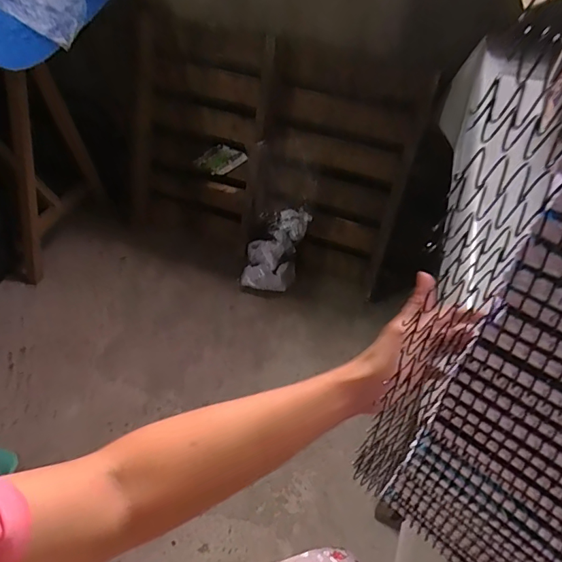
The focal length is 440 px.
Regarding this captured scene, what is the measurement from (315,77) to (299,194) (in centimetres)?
35.7

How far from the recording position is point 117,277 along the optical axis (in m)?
1.539

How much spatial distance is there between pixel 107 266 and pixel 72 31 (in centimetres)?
72.4

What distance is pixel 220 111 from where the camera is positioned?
4.792 feet

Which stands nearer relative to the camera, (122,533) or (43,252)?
(122,533)

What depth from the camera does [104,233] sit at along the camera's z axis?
159.3cm

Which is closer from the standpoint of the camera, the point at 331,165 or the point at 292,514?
the point at 292,514

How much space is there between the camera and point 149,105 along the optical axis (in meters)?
1.455

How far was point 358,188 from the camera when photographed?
1434 millimetres

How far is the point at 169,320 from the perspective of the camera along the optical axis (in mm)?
1418

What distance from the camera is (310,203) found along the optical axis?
4.839ft

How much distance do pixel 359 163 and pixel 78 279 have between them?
3.289 feet

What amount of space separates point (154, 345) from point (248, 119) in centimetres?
78.0

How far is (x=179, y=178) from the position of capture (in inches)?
63.70

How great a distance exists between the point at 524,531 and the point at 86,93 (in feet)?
4.529

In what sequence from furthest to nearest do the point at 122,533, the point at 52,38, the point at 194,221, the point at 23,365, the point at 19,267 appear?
the point at 194,221 → the point at 19,267 → the point at 23,365 → the point at 52,38 → the point at 122,533

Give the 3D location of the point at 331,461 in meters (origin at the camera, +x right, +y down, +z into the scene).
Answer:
(0.129, 0.457, 1.125)

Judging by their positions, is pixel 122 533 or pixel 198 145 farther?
pixel 198 145

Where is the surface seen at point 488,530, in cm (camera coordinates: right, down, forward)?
(12.2, 14.6, 26.0)

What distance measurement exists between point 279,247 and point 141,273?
498 mm

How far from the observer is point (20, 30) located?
1000 millimetres

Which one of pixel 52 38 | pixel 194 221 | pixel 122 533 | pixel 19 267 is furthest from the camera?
pixel 194 221

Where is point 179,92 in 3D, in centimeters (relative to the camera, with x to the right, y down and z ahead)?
(-32.7, -61.0, 144.1)
